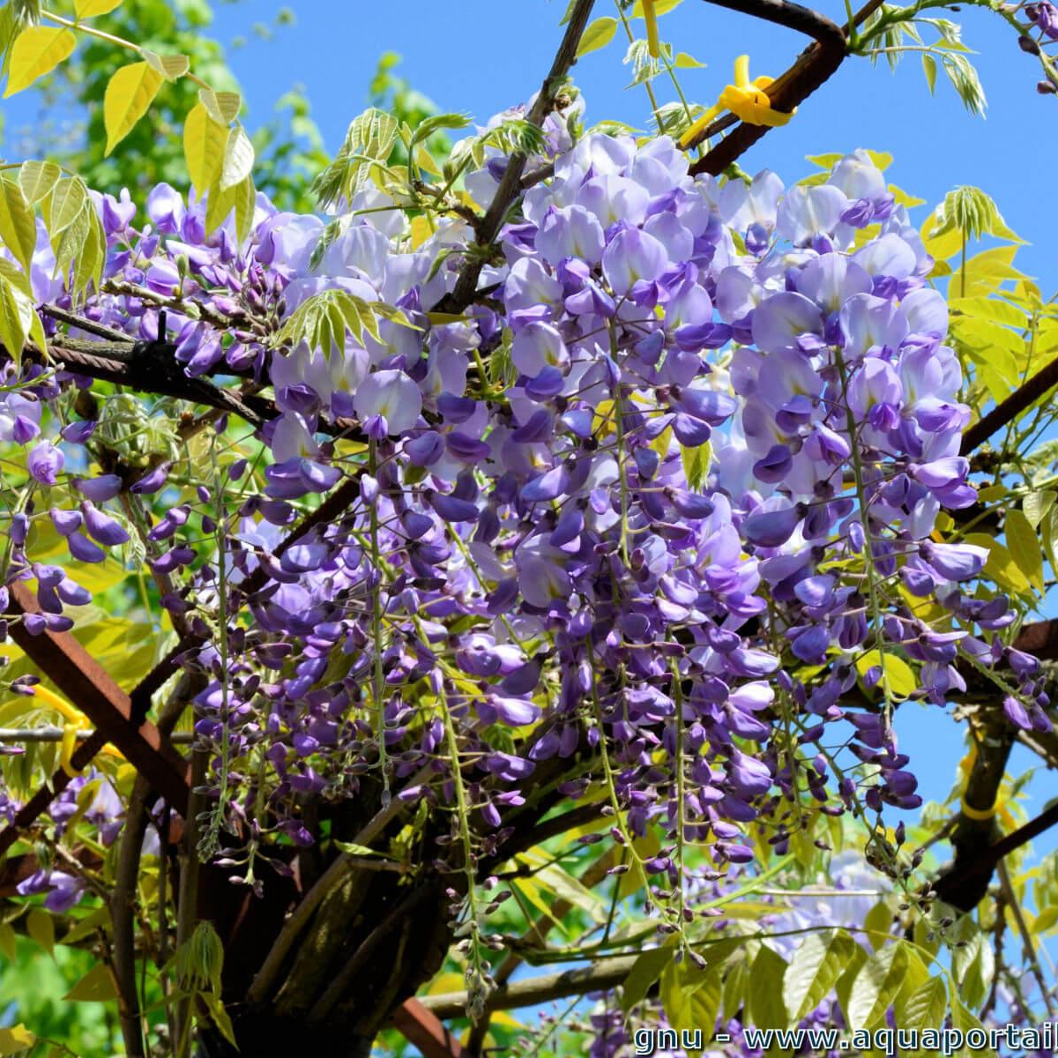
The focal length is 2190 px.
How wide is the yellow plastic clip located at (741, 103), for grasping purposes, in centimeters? About 3.3 centimeters.
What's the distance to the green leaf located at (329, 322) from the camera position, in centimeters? About 101.1 centimeters.
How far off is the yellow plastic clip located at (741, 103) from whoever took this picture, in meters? About 1.076 meters.
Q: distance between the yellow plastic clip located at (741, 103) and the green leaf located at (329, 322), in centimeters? About 23.8 centimeters.
